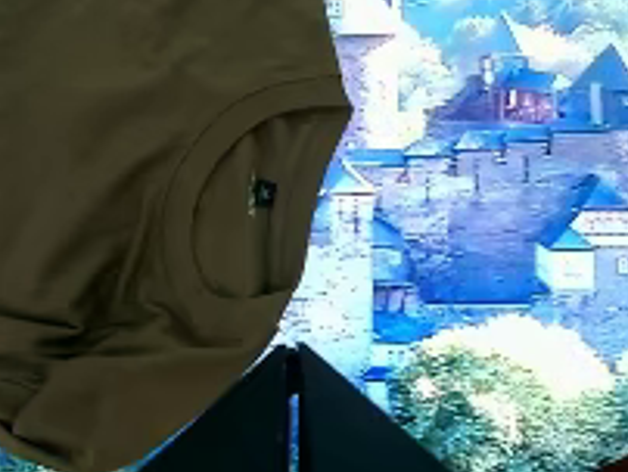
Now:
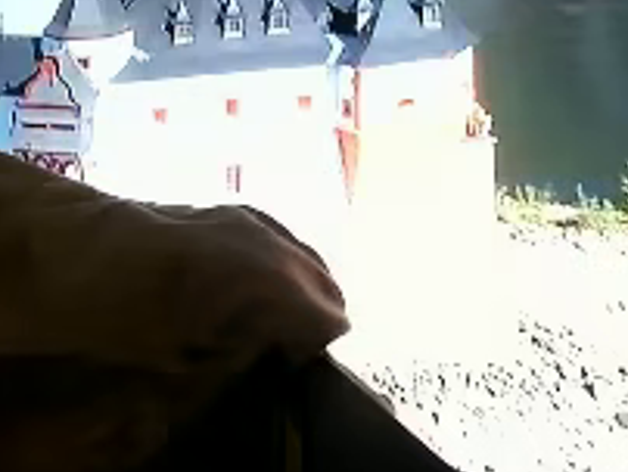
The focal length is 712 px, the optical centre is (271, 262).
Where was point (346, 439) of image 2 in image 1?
on the gripper
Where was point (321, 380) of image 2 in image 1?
on the gripper
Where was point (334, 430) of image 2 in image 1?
on the gripper
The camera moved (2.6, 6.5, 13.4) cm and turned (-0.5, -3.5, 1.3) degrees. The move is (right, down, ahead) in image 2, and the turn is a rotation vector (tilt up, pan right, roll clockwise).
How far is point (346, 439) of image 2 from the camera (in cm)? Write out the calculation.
Same point in image 1: it moves with the camera, so can't triangulate
Depth by eye ≈ 11.7 cm
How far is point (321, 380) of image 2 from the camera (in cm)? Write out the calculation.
Same point in image 1: it moves with the camera, so can't triangulate
Depth by eye ≈ 14.2 cm
